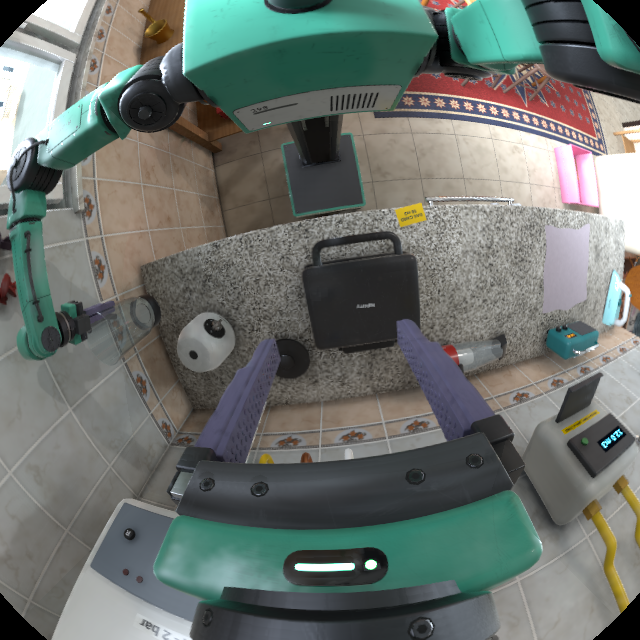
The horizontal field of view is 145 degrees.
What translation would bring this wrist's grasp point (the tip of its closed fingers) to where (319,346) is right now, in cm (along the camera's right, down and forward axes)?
(-1.3, 5.7, 51.0)

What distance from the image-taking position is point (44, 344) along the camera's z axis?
0.718 feet

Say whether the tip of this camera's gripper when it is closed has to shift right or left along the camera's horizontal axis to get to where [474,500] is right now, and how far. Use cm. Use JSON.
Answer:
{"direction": "right", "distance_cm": 2.1}

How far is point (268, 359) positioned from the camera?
0.147 m

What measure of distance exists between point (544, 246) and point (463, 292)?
1.355ft

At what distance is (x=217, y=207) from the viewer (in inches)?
56.59

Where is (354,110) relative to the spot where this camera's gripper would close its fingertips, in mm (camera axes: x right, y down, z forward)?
(42, -338, 129)

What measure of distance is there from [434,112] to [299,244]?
1526 millimetres

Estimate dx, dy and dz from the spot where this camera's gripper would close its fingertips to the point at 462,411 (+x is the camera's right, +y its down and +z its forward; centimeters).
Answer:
(3.8, 1.8, -9.2)

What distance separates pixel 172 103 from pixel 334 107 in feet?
0.740

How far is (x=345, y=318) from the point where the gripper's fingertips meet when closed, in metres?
0.481

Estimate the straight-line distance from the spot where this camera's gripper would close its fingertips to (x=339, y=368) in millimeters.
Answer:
686

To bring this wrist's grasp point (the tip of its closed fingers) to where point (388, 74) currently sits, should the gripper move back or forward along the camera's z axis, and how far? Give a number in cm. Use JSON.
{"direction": "forward", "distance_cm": 2.6}

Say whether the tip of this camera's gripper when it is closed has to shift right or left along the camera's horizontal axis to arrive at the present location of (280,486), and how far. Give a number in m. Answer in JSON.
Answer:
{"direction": "left", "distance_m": 0.021}

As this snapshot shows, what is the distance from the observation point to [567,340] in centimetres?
63.0

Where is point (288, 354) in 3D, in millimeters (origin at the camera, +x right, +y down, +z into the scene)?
(-100, 109, 792)

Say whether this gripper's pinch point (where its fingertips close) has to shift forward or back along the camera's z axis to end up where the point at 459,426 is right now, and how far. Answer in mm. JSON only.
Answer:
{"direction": "back", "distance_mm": 97}

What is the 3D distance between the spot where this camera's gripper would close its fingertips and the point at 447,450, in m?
0.119

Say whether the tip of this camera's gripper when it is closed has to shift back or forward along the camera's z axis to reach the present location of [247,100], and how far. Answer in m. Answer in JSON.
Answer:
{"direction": "forward", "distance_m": 0.055}

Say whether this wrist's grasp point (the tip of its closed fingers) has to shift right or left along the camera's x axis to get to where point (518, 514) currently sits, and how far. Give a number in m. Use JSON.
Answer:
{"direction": "right", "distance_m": 0.028}
